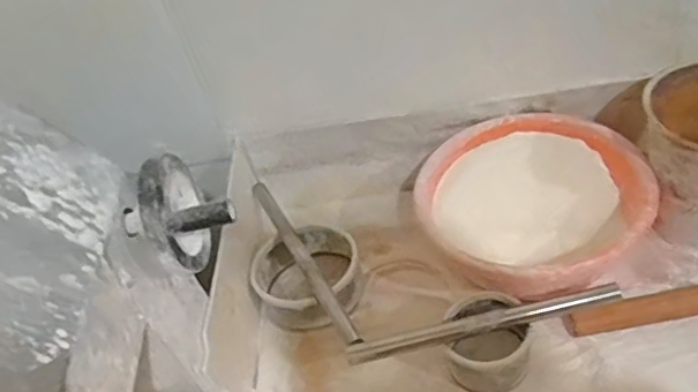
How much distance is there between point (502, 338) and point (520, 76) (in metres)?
0.332

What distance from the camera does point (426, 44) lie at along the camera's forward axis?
824mm

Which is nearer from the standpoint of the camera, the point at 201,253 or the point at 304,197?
the point at 201,253

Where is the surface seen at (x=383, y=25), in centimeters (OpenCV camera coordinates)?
(4.8, -21.0, 82.4)

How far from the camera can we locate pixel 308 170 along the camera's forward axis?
2.949 ft

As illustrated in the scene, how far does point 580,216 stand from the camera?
0.775 metres

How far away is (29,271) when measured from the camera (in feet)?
1.465

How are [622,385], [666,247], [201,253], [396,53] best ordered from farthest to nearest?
[396,53] → [666,247] → [622,385] → [201,253]

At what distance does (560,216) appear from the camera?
0.778 meters

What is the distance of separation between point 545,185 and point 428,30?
0.788ft

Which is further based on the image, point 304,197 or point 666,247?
point 304,197

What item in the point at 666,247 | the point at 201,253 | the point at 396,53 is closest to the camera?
the point at 201,253

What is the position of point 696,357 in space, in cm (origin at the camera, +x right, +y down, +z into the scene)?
(37.3, 17.3, 63.2)

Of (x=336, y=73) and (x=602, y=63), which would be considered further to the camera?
(x=336, y=73)

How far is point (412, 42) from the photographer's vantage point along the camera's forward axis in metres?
0.827

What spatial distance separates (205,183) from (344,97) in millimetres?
223

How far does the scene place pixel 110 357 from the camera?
0.484 m

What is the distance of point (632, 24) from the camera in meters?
0.740

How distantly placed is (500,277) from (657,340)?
191 millimetres

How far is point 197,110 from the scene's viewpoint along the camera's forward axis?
34.54 inches

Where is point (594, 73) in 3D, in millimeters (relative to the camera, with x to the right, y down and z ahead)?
(310, -155, 784)

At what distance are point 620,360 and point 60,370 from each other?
53.0 cm

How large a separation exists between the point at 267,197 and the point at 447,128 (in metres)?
0.254
